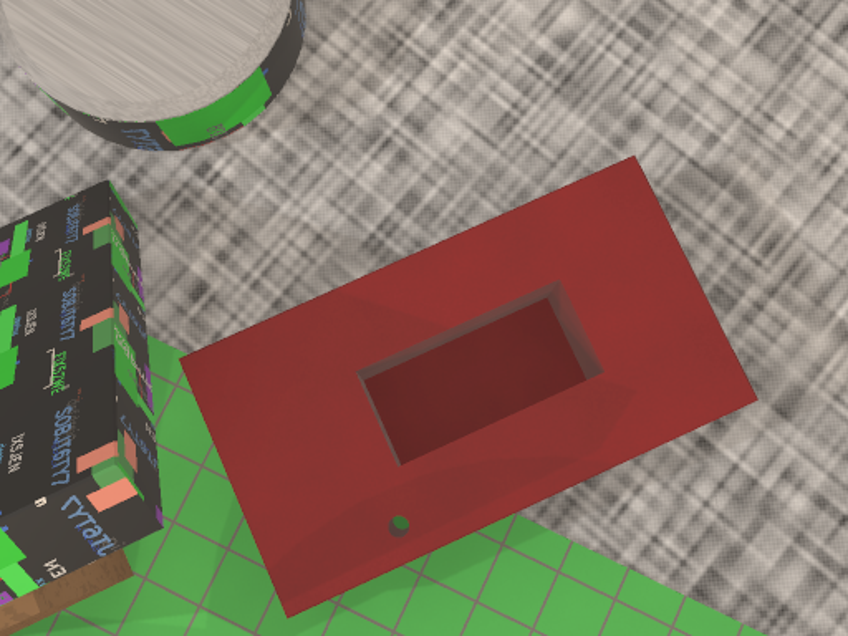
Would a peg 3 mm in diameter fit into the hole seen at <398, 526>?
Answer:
yes
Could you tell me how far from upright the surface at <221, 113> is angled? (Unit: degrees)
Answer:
about 0 degrees
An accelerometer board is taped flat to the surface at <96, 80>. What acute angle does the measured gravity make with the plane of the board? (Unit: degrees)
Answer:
about 90 degrees
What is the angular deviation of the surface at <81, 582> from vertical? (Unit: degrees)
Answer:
about 0 degrees
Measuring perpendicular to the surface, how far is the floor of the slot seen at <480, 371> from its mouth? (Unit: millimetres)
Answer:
about 29 mm
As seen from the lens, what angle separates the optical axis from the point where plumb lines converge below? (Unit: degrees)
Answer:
about 8 degrees
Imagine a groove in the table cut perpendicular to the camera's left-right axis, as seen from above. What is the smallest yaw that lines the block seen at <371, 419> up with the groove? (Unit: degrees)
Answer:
about 69 degrees
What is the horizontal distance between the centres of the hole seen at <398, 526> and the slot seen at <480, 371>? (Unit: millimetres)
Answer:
about 45 mm
